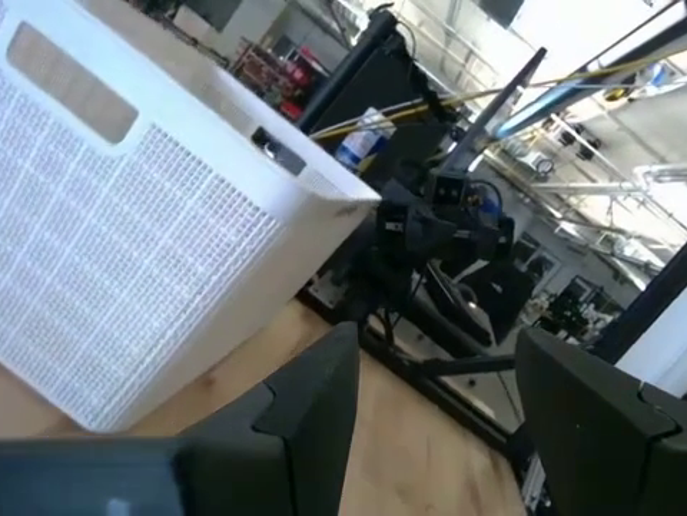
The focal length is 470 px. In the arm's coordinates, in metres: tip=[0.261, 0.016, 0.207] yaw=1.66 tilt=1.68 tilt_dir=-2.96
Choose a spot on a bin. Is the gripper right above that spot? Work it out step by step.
Bin: pixel (122, 215)
Spot straight below the gripper: below the picture
Gap right in the picture ≈ -0.145 m
Gap up in the picture ≈ 0.170 m
Picture right, in the arm's axes = (cos(yaw), sin(yaw)) = (cos(1.66), sin(1.66)) = (-0.089, 0.996)
Picture up, in the arm's axes = (-sin(yaw), cos(yaw)) = (-0.996, -0.089)
Move = gap right × picture right + gap up × picture up = -0.145 × (-0.089, 0.996) + 0.170 × (-0.996, -0.089) = (-0.156, -0.160) m
New position = tip + move = (0.261, 0.016) + (-0.156, -0.160) = (0.105, -0.144) m
Distance to move = √((-0.156)² + (-0.160)²) = 0.223 m
Lined up (within 0.02 m)? 0.223 ≥ 0.02, so no
